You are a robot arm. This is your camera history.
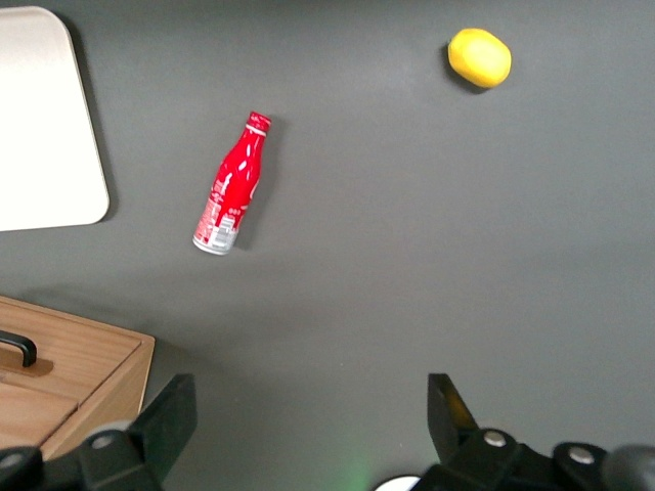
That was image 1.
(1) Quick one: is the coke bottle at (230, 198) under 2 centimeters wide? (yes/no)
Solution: no
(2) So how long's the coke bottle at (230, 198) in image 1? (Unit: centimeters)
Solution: about 18.8 centimeters
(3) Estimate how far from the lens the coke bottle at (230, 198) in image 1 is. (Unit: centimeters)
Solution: about 49.8 centimeters
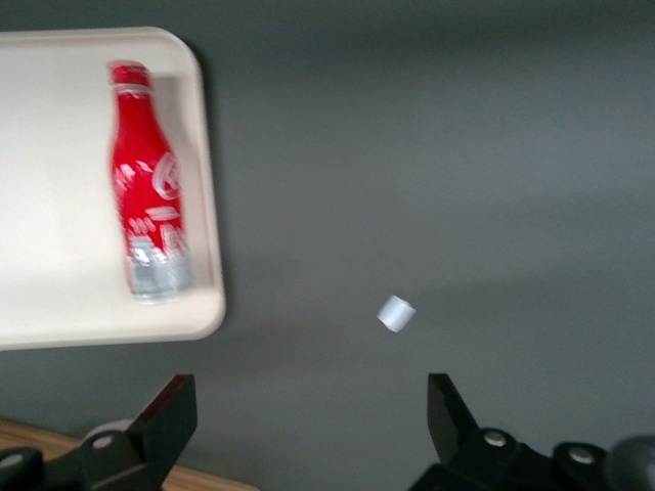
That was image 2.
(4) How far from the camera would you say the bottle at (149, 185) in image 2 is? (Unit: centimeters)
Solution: about 32.9 centimeters
